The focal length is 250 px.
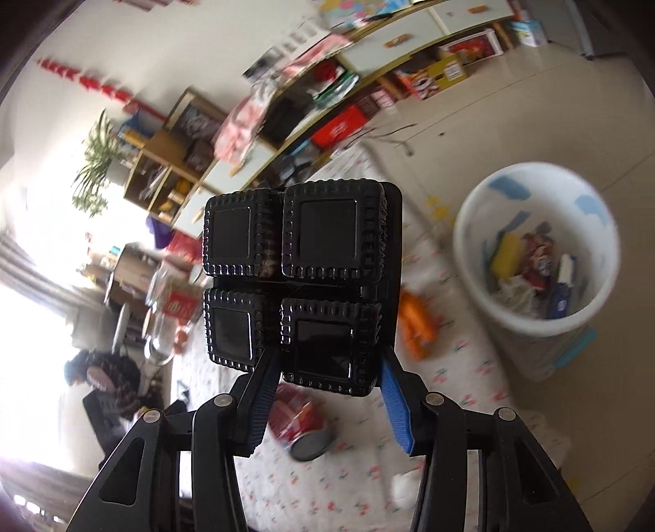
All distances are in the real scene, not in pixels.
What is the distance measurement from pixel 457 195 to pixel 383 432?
2.033 ft

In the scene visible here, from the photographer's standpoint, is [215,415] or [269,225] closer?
[215,415]

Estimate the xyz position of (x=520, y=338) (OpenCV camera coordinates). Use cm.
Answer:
(28.5, 7.4, 29.1)

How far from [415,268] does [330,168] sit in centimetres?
27.3

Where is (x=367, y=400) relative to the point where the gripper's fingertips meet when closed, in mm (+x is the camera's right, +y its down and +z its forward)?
(35, 70, 92)

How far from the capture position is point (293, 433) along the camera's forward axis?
21.9 centimetres

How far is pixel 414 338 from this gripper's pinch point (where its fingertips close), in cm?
10.6

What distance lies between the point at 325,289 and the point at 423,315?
129 millimetres

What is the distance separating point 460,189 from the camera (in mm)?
585

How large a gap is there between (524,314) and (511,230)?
0.393ft

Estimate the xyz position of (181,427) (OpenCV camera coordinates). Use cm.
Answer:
(-4.8, 4.5, 6.3)

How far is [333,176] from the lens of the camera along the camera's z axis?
404 millimetres

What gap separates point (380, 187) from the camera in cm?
9.5

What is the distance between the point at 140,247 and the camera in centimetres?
174.1

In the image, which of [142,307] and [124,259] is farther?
[142,307]

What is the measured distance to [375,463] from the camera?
0.612 feet

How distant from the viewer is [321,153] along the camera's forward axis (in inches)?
45.18

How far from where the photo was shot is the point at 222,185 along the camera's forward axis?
1.17 m

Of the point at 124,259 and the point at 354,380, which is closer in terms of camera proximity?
the point at 354,380

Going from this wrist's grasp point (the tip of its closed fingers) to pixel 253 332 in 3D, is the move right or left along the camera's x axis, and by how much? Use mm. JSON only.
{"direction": "left", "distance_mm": 37}

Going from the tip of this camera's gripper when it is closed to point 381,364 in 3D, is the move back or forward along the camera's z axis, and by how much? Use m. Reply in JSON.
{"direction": "back", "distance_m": 0.028}

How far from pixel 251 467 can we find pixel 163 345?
464mm

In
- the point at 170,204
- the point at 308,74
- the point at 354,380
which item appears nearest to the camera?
the point at 354,380

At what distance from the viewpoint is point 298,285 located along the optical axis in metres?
0.12

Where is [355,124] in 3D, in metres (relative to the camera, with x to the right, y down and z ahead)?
(0.128, -0.789, 1.027)

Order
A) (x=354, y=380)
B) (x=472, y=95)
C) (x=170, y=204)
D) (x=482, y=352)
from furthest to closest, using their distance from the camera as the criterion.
(x=170, y=204), (x=472, y=95), (x=482, y=352), (x=354, y=380)

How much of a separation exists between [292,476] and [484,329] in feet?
0.87
